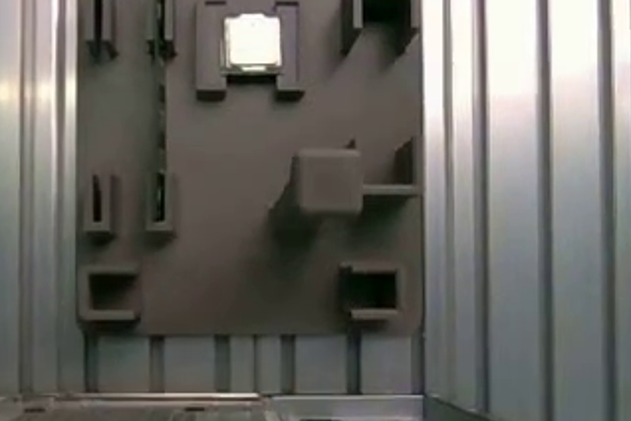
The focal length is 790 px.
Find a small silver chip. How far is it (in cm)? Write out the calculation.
Location: (251, 34)
Opposite edges: (252, 14), (252, 72)
Size in pixels = 72 - 14 = 58 px
True size ~ 3.4 cm
Depth = focal length * true size / size in pixels = 790 * 3.4 / 58 = 46.3 cm
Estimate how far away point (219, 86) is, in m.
0.459
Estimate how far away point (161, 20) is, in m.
0.450
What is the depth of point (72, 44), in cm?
47.7
